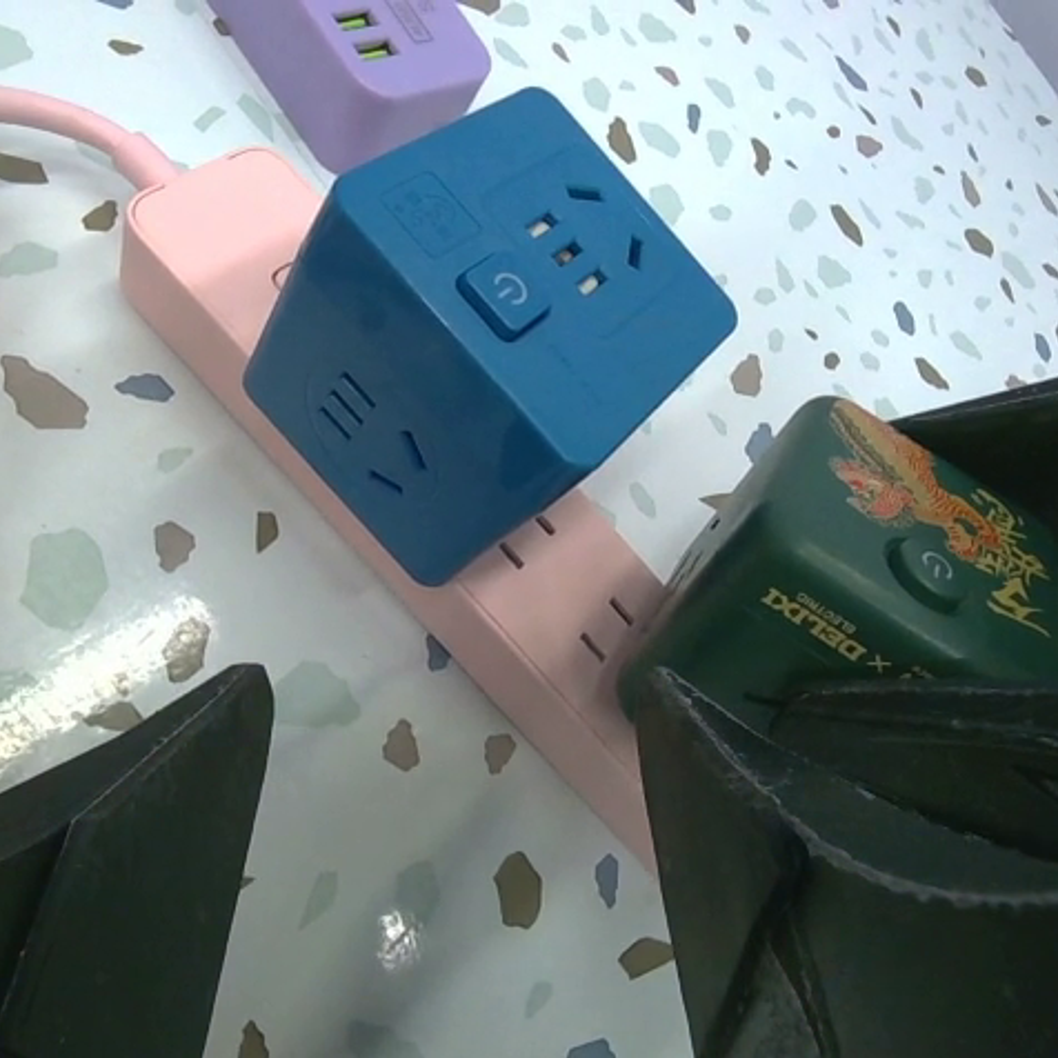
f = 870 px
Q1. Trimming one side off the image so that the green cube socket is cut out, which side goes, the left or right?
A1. Right

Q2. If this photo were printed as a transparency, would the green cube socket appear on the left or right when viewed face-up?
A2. Right

